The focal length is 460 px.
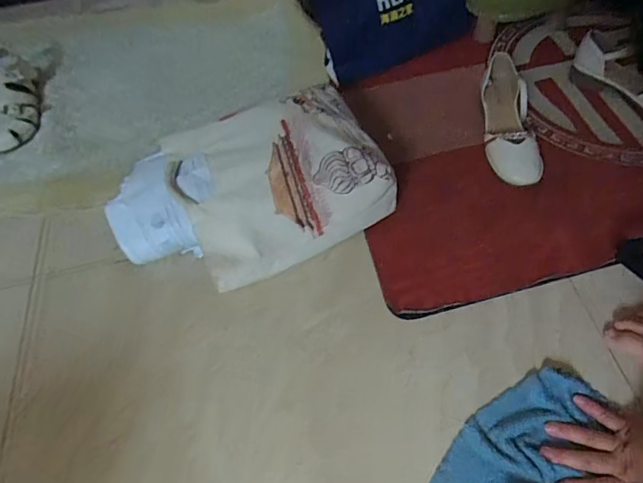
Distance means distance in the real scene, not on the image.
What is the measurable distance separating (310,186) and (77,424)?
0.43 meters

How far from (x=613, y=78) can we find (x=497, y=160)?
0.29 m

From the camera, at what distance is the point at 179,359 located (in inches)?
26.29

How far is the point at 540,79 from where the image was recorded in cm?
84.1

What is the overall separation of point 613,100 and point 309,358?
2.230 ft

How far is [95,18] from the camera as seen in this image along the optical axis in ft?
3.81

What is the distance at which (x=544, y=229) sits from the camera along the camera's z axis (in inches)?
26.98

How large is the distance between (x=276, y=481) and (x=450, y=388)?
240 millimetres

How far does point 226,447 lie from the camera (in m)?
0.59

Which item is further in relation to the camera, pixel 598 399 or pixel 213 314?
pixel 213 314

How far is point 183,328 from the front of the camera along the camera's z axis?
0.68m

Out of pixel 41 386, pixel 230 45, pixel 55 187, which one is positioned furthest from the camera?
pixel 230 45

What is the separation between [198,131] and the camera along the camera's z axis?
74.4 cm

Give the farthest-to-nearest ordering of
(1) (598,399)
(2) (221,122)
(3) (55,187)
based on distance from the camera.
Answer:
(3) (55,187) > (2) (221,122) > (1) (598,399)

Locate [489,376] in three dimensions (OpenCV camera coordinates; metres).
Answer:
(0.222, 0.178, 0.571)

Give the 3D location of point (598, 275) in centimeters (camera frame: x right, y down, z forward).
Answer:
(40.3, 5.0, 61.5)

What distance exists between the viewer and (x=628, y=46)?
75.5cm

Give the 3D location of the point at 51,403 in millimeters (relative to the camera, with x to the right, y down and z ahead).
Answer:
(-340, 209, 636)

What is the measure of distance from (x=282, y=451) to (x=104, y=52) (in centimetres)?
91.5

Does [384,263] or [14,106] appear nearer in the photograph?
[384,263]

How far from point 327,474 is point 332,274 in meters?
0.27

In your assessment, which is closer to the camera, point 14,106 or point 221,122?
point 221,122

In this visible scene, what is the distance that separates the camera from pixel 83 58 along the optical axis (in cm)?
107.2
